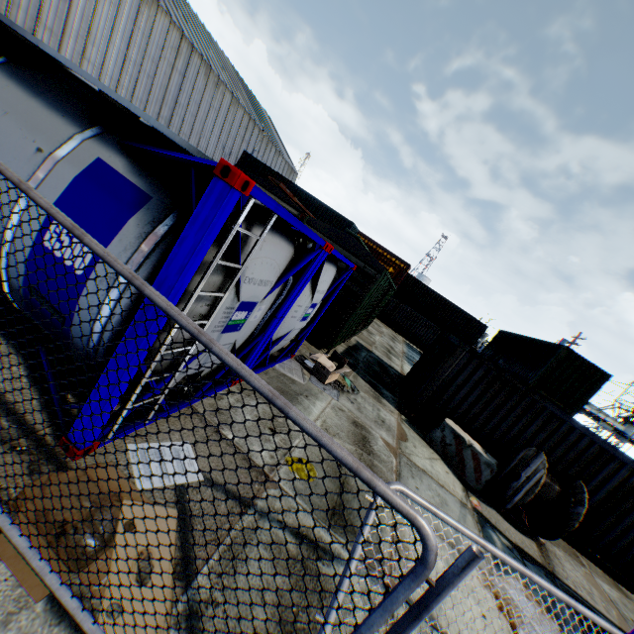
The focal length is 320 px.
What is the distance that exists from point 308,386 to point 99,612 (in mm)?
5652

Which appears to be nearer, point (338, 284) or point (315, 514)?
point (315, 514)

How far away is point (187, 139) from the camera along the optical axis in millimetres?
33594

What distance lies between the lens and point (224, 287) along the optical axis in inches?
134

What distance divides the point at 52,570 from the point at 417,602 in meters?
2.30

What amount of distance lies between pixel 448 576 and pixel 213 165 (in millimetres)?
2947

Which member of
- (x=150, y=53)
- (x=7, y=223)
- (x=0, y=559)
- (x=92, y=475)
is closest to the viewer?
(x=0, y=559)

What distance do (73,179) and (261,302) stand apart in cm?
232

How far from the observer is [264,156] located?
47.4m

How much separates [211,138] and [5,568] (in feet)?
139

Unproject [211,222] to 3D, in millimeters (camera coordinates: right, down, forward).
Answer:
(-829, -743, 2490)

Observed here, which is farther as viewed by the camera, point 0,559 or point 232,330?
point 232,330

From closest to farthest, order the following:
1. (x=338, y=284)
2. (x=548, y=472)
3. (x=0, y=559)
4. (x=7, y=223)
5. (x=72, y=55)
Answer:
1. (x=0, y=559)
2. (x=7, y=223)
3. (x=338, y=284)
4. (x=548, y=472)
5. (x=72, y=55)

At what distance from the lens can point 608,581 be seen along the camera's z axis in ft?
28.1

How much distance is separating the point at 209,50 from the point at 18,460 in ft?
153

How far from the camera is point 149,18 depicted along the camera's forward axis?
2552 centimetres

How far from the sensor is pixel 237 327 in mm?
4203

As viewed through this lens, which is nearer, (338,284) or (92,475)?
(92,475)

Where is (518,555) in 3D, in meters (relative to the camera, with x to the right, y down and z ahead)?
(4.26, 5.04, 6.70)

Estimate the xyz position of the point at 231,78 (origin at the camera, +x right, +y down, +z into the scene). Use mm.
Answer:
(-11074, -30791, 40969)

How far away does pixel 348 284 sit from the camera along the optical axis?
1045 cm

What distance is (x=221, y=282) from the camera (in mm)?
3336

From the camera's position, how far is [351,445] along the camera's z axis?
644 centimetres
